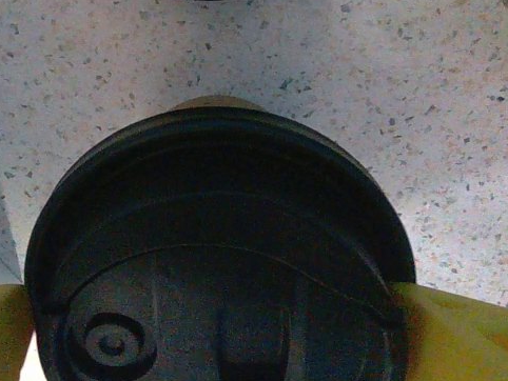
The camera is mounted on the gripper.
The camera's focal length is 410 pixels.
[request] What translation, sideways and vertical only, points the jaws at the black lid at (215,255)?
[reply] 2 mm right, 22 mm up.
